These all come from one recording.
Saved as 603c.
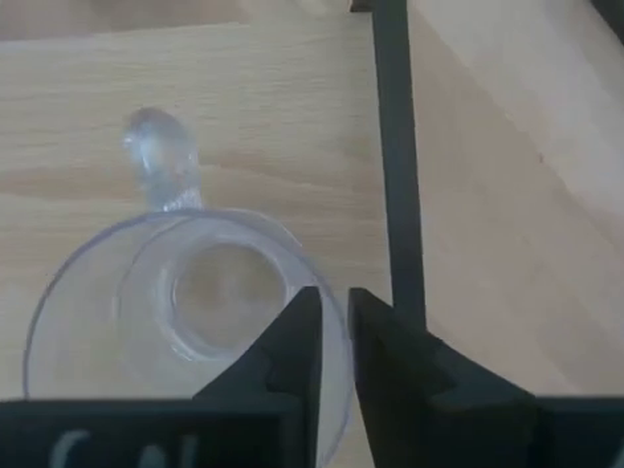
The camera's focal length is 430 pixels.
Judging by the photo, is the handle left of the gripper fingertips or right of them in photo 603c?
left

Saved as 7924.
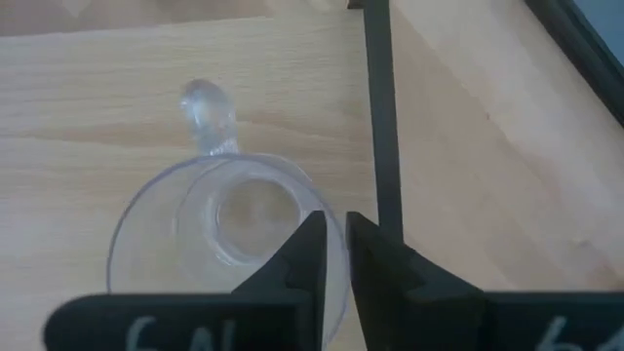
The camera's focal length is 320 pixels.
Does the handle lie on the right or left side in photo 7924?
left

